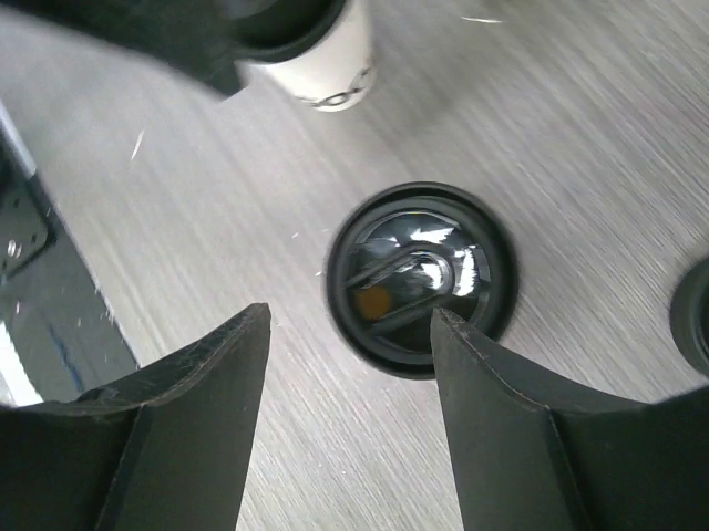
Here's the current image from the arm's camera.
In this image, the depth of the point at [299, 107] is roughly 34 centimeters.
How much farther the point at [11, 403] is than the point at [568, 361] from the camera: 11 centimeters.
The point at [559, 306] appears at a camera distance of 28 centimeters.
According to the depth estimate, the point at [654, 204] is 27 centimeters from the camera.
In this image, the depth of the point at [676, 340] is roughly 26 centimeters.
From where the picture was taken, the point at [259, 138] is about 34 centimeters away.
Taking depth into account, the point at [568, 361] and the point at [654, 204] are 11 centimeters apart.
